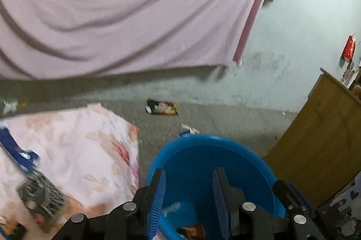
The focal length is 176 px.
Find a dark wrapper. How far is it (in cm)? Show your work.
Pixel: (161, 108)
Edges: (145, 106), (177, 111)
Apparent span = sqrt((177 - 145)**2 + (111 - 106)**2) = 32 px
Physical span ~ 22.2 cm
Depth = focal length * physical span / apparent span = 176 * 22.2 / 32 = 122.1 cm
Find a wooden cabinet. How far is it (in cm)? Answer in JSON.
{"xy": [328, 142], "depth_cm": 53.1}
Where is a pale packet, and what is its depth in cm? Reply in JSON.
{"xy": [172, 207], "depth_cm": 46.2}
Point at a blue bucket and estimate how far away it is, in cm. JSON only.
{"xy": [200, 138], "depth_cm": 36.9}
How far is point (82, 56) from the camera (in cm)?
73.6
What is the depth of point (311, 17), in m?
1.068
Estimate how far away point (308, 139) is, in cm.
62.2
